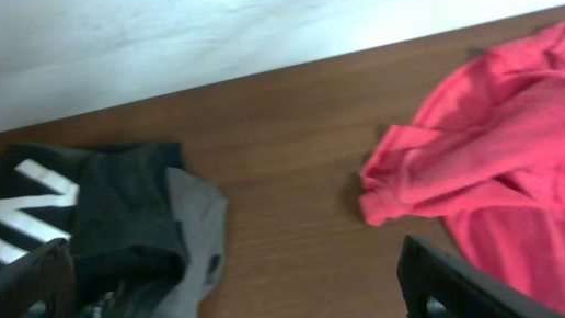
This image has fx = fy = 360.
Would a move to the left bring the gripper in line with the black garment near (104, 209)? yes
Tell the distance of the fingers tips to the fabric near (482, 167). Answer in mm. No need to be exact. 371 millimeters
How far forward must the end effector still travel before its fingertips come level with the black garment near (104, 209)? Answer in mm. No need to be exact. 200 millimeters
